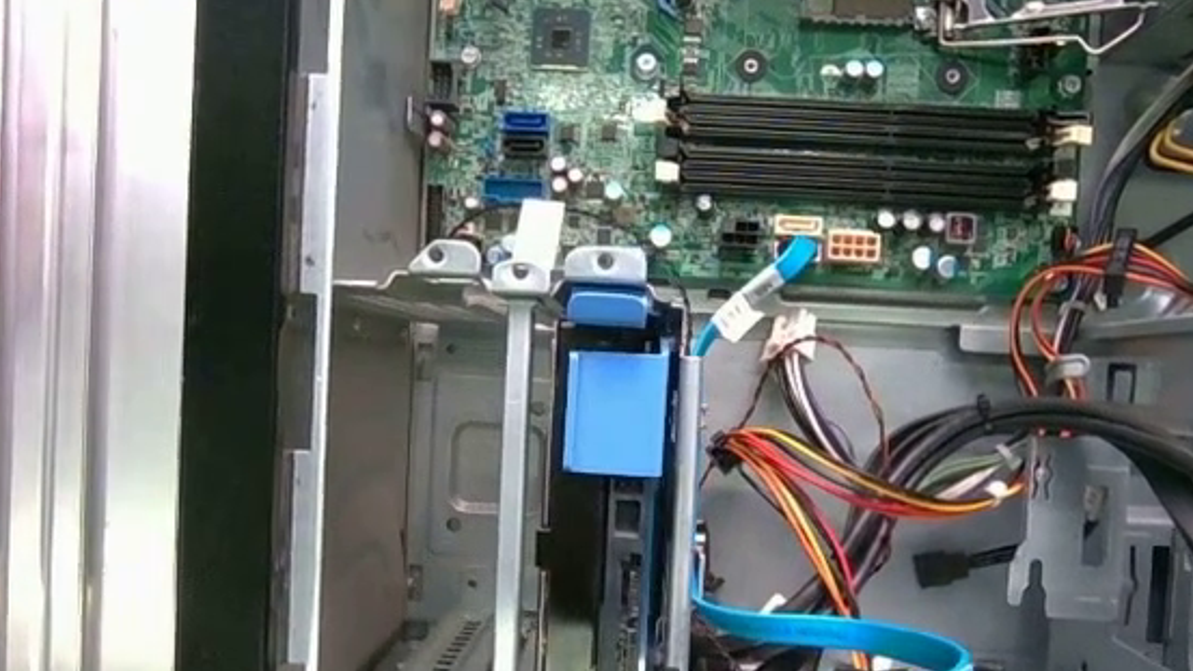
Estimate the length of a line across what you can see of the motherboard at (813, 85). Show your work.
Real span ≈ 24.6 cm
Edges: (430, 85), (1088, 85)
Span in the image = 1088 − 430 = 658 px
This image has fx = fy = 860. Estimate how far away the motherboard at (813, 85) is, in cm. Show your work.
Depth = focal length × real span / span in the image = 860 × 24.6 / 658 = 32.2 cm
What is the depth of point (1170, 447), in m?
0.234
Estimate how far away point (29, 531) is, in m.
0.348
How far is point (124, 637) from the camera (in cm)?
34.9
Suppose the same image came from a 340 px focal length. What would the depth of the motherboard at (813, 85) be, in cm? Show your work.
Depth = focal length × real span / span in the image = 340 × 24.6 / 658 = 12.7 cm
